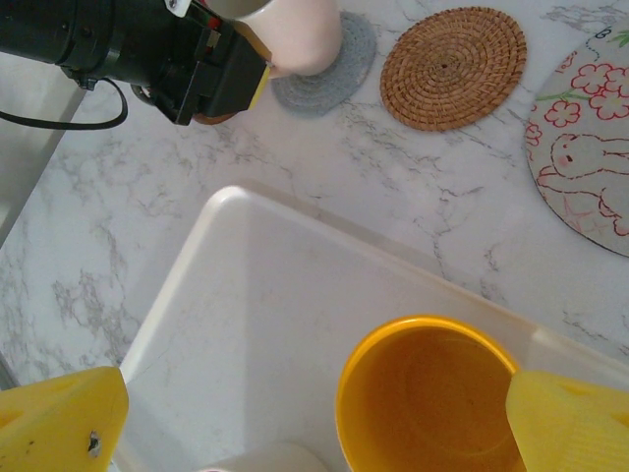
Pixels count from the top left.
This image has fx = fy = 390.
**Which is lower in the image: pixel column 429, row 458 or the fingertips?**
Pixel column 429, row 458 is lower in the image.

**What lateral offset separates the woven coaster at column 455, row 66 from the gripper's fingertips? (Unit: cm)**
Something like 10.5 centimetres to the right.

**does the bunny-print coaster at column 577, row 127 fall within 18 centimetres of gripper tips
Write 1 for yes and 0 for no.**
0

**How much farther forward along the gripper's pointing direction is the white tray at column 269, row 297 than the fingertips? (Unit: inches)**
Something like 7.9 inches.

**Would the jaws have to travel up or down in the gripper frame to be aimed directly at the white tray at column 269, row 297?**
It's down in the gripper's frame.

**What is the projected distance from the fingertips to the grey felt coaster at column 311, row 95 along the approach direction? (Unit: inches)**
Around 12.0 inches to go.

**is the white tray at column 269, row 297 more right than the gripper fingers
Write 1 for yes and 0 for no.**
0

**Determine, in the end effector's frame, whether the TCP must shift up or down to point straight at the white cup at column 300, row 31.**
Move up.

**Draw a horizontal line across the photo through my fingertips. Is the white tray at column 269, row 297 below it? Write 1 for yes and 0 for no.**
0.

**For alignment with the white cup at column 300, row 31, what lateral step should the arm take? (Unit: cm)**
1.4 centimetres to the left or so.

